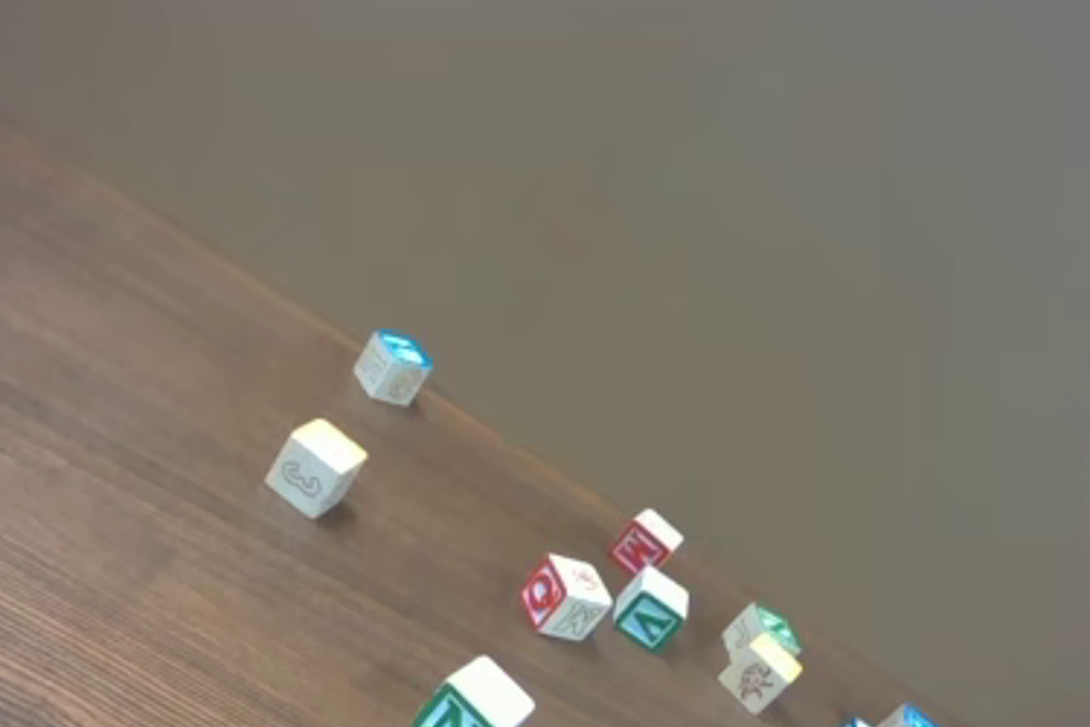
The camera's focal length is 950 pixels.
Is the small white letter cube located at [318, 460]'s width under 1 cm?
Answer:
No.
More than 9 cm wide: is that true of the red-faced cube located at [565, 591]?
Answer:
No.
